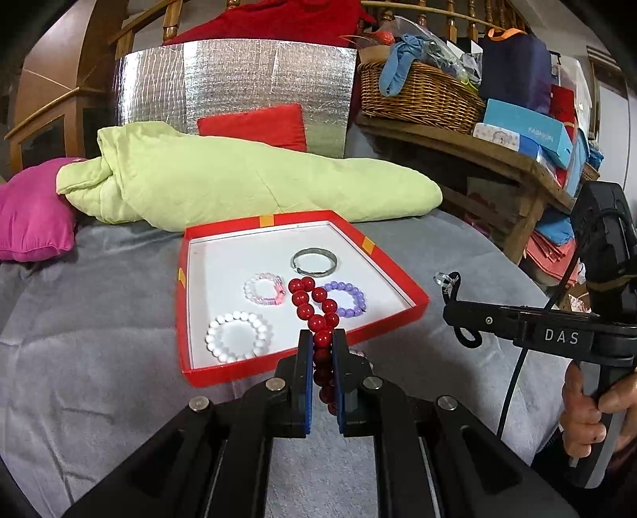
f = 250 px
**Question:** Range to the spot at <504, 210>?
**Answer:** approx. 66.3 cm

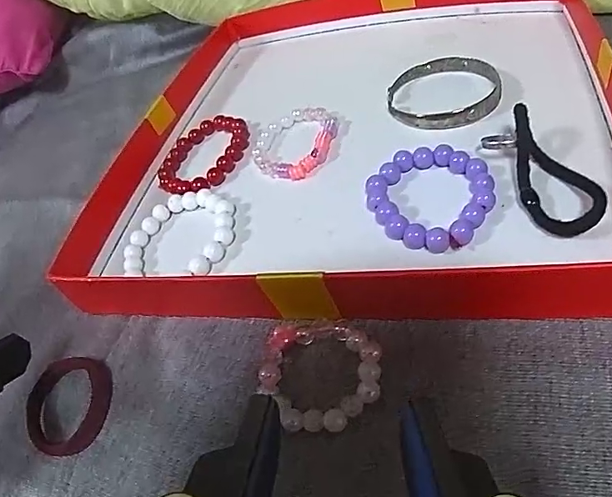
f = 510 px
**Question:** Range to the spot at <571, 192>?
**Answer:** approx. 19.1 cm

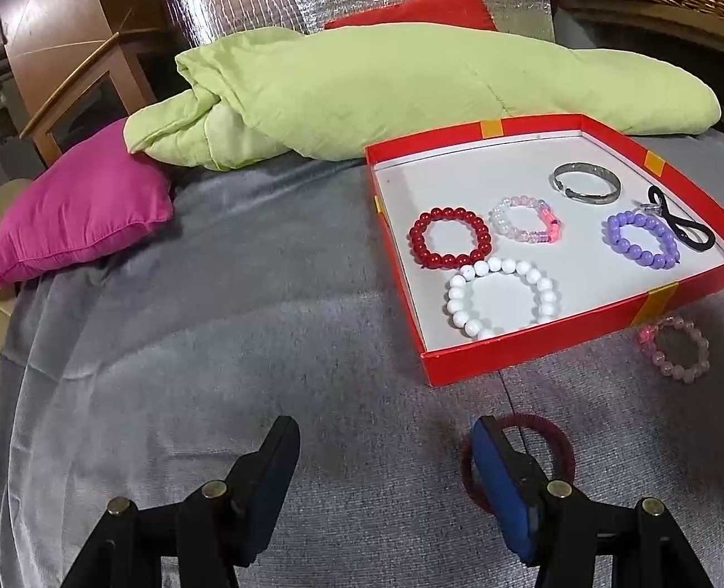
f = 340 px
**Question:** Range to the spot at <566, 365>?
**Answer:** approx. 14.9 cm

